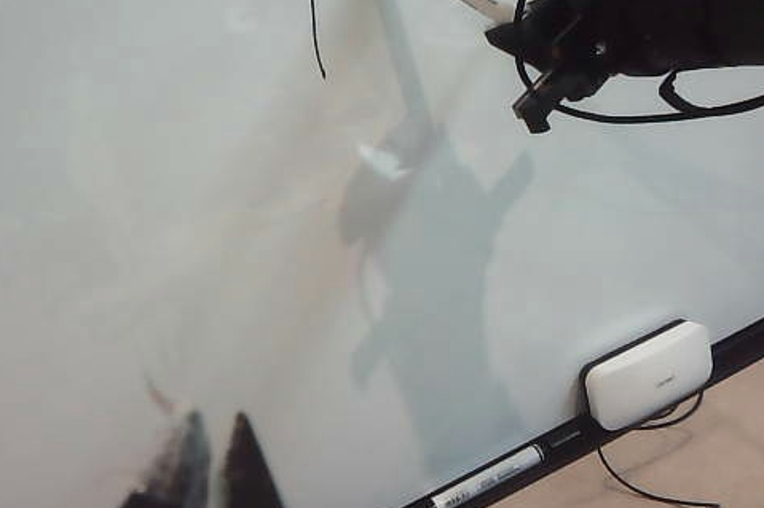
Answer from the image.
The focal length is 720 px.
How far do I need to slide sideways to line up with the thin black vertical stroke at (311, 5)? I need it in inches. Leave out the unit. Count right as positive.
0.9
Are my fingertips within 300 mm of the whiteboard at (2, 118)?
No
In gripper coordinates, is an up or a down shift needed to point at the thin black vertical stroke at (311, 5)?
down
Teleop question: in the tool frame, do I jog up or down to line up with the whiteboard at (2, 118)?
down
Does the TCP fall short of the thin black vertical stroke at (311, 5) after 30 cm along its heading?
Yes
